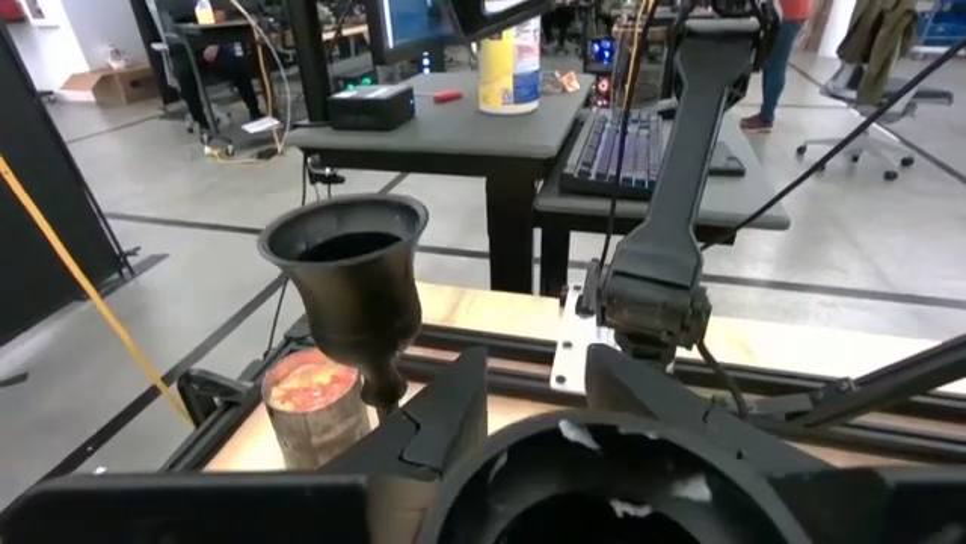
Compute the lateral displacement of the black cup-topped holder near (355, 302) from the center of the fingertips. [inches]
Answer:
1.4 inches to the left
